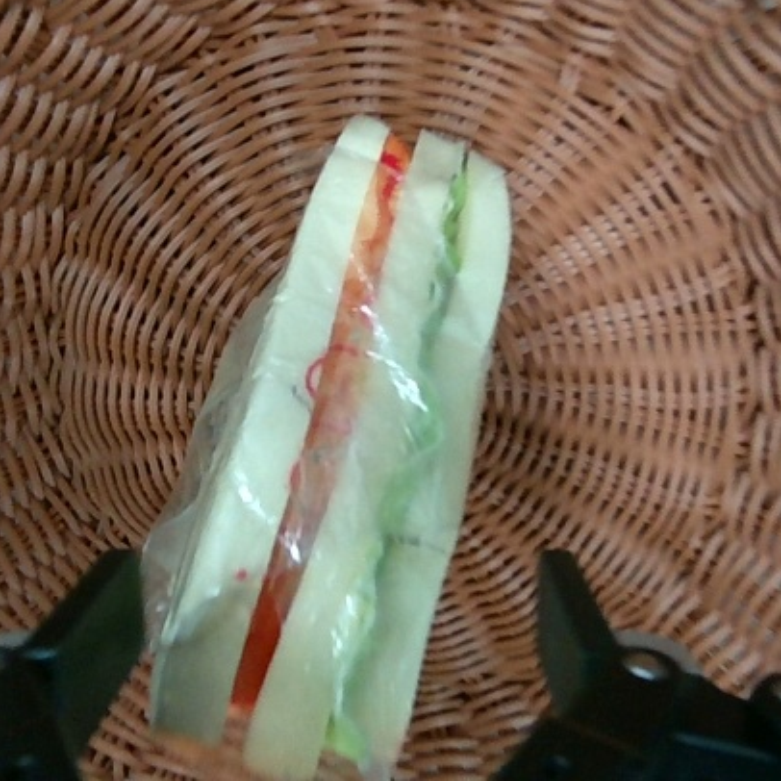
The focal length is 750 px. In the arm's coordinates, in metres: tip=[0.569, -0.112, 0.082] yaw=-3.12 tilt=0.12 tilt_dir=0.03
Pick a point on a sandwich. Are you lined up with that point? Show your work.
Sandwich: at (349, 495)
Where the gripper would land: (346, 568)
Gap right in the picture: about 0.006 m
Gap up in the picture: about 0.026 m
Picture right, in the arm's axes = (cos(yaw), sin(yaw)) = (cos(-3.12), sin(-3.12)) = (-1.000, -0.022)
Picture up, in the arm's axes = (-sin(yaw), cos(yaw)) = (0.022, -1.000)
Move = gap right * picture right + gap up * picture up = 0.006 * (-1.000, -0.022) + 0.026 * (0.022, -1.000) = (-0.005, -0.026) m
Goal = tip + move = (0.569, -0.112) + (-0.005, -0.026) = (0.564, -0.138) m
Length of the move = sqrt((-0.005)^2 + (-0.026)^2) = 0.026 m
Lined up (within 0.02 m)? 0.026 >= 0.02, so no
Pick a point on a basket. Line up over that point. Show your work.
Basket: at (745, 243)
Where the gripper would land: (346, 568)
Gap right in the picture: about 0.101 m
Gap up in the picture: about 0.067 m
Picture right, in the arm's axes = (cos(yaw), sin(yaw)) = (cos(-3.12), sin(-3.12)) = (-1.000, -0.022)
Picture up, in the arm's axes = (-sin(yaw), cos(yaw)) = (0.022, -1.000)
Move = gap right * picture right + gap up * picture up = 0.101 * (-1.000, -0.022) + 0.067 * (0.022, -1.000) = (-0.100, -0.069) m
Goal = tip + move = (0.569, -0.112) + (-0.100, -0.069) = (0.469, -0.181) m
Length of the move = sqrt((-0.100)^2 + (-0.069)^2) = 0.121 m
Lined up before the move (within 0.02 m)? 0.121 >= 0.02, so no
